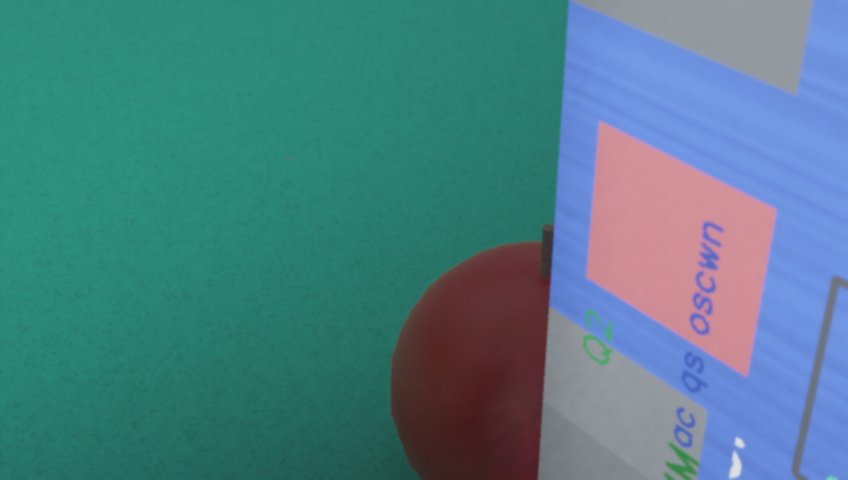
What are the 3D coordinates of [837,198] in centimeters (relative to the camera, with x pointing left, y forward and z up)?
(-4.0, 12.2, 0.4)

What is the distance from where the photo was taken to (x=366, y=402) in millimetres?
290

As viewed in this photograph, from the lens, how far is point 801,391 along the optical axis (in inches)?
5.28

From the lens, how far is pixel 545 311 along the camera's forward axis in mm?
228

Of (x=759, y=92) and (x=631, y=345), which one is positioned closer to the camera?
(x=759, y=92)

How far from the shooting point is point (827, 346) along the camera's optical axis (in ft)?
0.423

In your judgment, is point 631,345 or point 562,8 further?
point 562,8

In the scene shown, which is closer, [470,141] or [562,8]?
[470,141]

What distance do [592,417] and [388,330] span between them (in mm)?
151

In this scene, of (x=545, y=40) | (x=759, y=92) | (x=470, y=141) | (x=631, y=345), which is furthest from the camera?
(x=545, y=40)

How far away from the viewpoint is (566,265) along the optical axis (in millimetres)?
159

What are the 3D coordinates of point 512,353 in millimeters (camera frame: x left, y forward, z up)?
(-16, 224, -20)

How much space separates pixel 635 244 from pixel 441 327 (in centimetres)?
9.1

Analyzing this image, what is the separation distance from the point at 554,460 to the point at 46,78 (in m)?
0.312

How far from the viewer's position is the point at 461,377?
8.93 inches

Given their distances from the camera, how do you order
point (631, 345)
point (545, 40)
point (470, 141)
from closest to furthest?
point (631, 345)
point (470, 141)
point (545, 40)

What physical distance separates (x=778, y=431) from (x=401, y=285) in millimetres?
196

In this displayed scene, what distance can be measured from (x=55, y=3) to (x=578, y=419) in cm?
38.3

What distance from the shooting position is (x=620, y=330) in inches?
6.09

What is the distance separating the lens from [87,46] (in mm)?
459

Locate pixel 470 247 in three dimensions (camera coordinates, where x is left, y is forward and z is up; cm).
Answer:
(-1.3, 34.5, -0.2)

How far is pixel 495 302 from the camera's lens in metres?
0.231

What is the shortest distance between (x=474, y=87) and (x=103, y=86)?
0.417 feet
